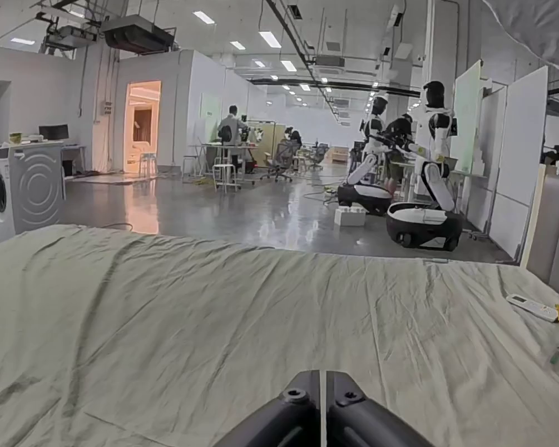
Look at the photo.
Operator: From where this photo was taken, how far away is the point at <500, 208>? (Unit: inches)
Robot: Around 106.4in.
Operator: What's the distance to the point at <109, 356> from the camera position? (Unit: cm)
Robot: 45.1cm.
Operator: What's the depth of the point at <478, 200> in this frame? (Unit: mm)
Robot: It's 3349mm away.
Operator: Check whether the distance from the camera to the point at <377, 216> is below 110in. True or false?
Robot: false
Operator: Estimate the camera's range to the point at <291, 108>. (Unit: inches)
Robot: Around 275.9in.
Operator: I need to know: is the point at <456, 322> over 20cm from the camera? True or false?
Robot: true
